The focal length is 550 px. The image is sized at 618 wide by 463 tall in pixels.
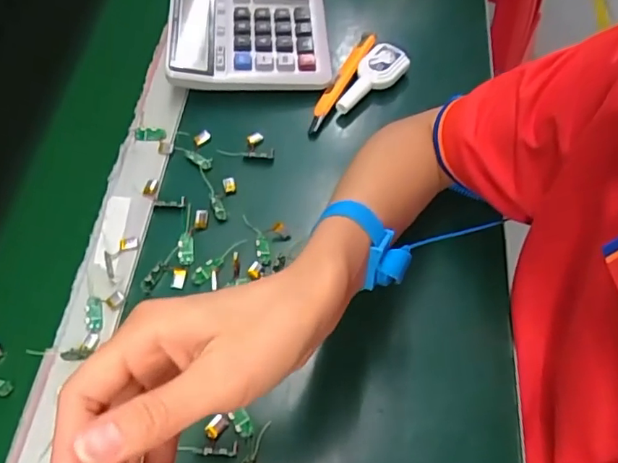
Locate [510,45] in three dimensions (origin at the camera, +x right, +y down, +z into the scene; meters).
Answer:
(0.437, -0.402, 1.175)

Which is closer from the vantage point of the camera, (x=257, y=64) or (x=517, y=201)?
(x=517, y=201)

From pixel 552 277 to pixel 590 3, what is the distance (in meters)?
1.584

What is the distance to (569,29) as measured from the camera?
63.84 inches

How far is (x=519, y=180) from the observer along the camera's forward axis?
1.138ft

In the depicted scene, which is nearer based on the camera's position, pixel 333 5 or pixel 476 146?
pixel 476 146

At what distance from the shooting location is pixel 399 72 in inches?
20.49

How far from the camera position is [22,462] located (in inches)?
14.95

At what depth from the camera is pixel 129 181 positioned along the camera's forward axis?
0.492 m

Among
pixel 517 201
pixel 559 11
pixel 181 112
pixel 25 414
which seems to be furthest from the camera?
pixel 559 11

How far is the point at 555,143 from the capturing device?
316 mm

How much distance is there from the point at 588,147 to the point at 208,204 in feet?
0.968

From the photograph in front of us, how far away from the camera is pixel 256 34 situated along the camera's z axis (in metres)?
0.529

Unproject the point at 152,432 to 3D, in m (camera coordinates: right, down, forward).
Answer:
(-0.060, 0.077, 0.211)

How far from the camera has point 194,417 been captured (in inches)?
8.54

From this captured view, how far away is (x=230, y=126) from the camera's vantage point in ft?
1.690

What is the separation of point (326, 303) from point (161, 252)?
245 mm

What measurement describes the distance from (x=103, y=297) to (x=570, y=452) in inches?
13.75

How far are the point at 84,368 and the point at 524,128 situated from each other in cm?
27.4

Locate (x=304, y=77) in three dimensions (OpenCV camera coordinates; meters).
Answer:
(-0.004, -0.146, 0.515)

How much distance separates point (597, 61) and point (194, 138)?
1.108ft

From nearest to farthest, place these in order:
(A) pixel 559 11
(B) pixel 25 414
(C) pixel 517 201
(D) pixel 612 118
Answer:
(D) pixel 612 118 < (C) pixel 517 201 < (B) pixel 25 414 < (A) pixel 559 11
